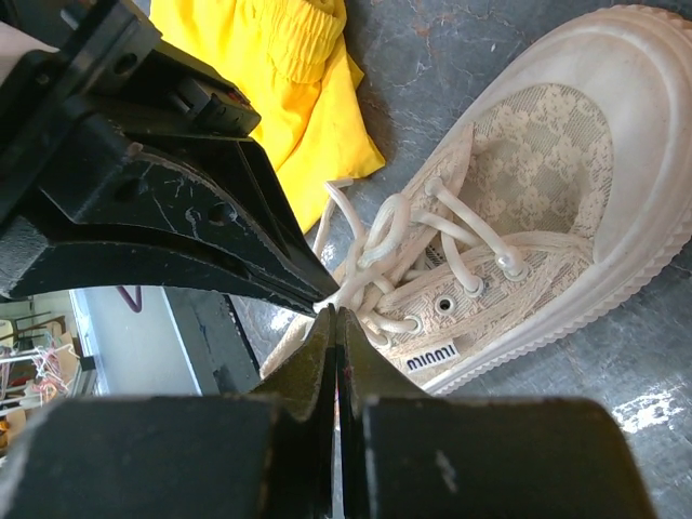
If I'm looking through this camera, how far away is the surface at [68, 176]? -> ~3.5 inches.
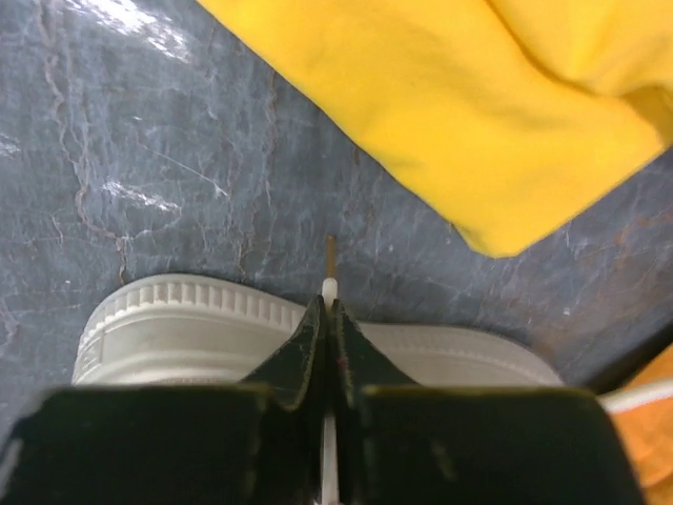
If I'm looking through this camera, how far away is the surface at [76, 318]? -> ~6.8 inches.
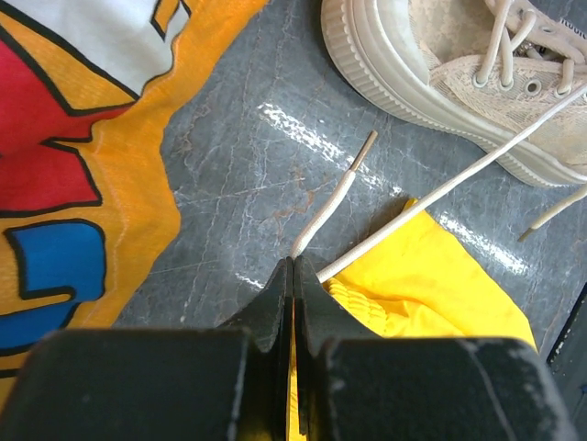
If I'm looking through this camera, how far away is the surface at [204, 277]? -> ~8.8 inches.
